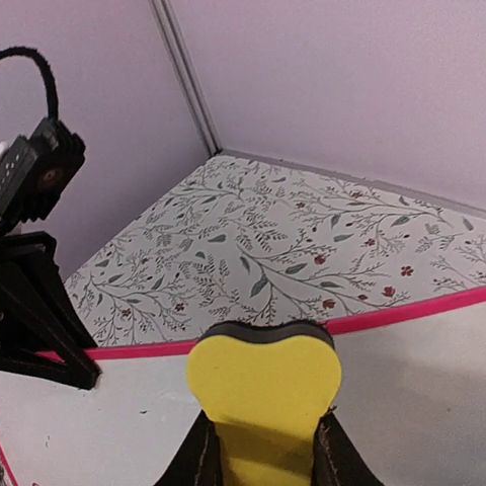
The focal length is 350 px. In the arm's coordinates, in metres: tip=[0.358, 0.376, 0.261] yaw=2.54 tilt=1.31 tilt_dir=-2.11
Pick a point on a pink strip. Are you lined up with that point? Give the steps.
Pink strip: pixel (457, 301)
Going straight down, the gripper lands at: (266, 418)
Offset right in the picture ≈ 0.076 m
Offset up in the picture ≈ 0.039 m
Picture right, in the arm's axes = (cos(yaw), sin(yaw)) = (cos(2.54), sin(2.54)) = (-0.824, 0.566)
Picture up, in the arm's axes = (-sin(yaw), cos(yaw)) = (-0.566, -0.824)
Move = offset right · picture right + offset up · picture up = 0.076 · (-0.824, 0.566) + 0.039 · (-0.566, -0.824) = (-0.085, 0.011) m
Goal = tip + move = (0.358, 0.376) + (-0.085, 0.011) = (0.273, 0.387) m
Length of the move = √((-0.085)² + 0.011²) = 0.086 m
Lined up (within 0.02 m)? 0.086 ≥ 0.02, so no
